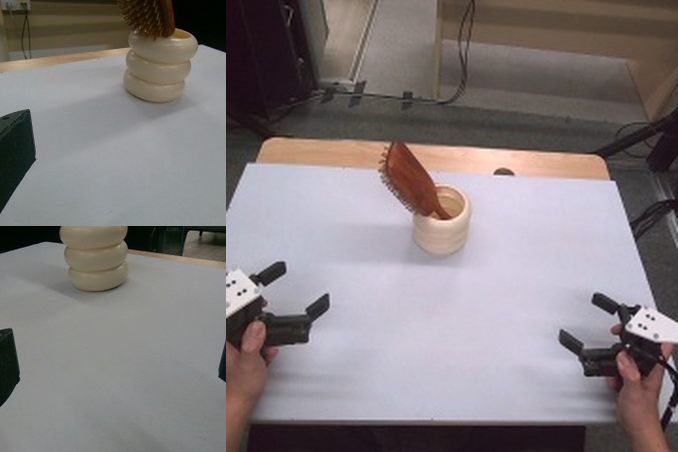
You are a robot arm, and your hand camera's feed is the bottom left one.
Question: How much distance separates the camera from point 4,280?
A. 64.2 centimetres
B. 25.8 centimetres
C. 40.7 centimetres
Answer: C.

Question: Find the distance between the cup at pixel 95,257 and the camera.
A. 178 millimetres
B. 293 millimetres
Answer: B.

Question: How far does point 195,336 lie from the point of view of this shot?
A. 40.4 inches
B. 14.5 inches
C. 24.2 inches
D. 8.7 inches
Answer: D.

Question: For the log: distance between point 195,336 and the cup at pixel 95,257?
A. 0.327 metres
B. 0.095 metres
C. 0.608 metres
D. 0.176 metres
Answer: D.

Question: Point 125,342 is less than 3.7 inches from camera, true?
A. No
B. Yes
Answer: A.

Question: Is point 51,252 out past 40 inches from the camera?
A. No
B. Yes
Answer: A.

